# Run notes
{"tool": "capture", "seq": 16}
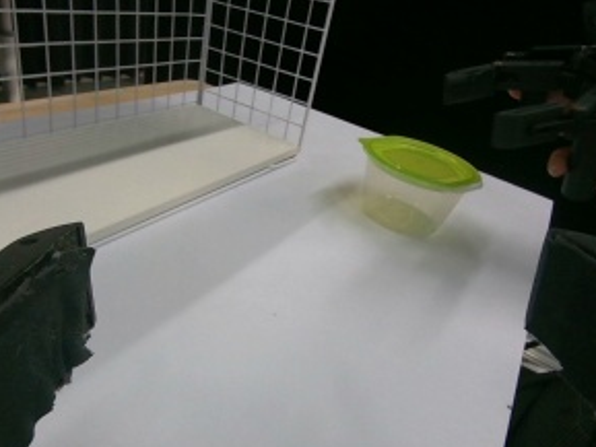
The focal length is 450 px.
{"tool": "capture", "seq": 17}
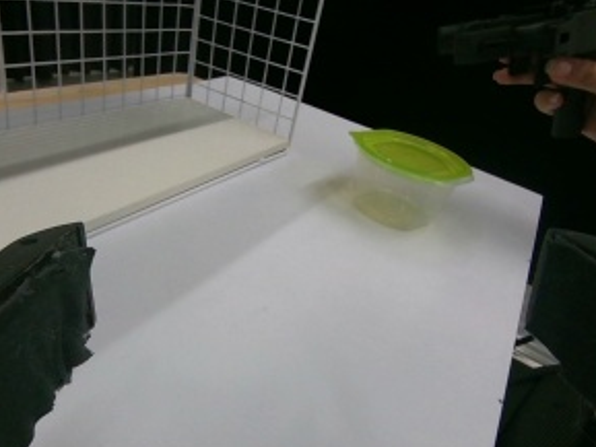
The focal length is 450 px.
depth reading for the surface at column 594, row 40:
34.2 cm.
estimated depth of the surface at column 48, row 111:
42.7 cm.
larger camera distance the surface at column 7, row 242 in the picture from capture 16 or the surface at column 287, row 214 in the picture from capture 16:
The surface at column 287, row 214 in the picture from capture 16.
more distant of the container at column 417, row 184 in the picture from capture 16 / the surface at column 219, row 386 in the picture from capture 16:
The container at column 417, row 184 in the picture from capture 16.
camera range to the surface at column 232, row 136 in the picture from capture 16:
49.5 cm.
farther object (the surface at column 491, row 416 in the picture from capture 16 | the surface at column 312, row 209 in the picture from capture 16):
The surface at column 312, row 209 in the picture from capture 16.
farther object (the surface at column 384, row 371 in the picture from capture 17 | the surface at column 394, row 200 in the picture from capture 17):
The surface at column 394, row 200 in the picture from capture 17.
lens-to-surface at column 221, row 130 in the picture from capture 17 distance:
48.6 cm.
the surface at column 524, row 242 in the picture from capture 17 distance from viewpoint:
45.7 cm.
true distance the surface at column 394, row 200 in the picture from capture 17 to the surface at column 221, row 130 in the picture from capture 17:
20.4 cm.
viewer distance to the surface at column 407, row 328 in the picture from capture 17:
30.0 cm.
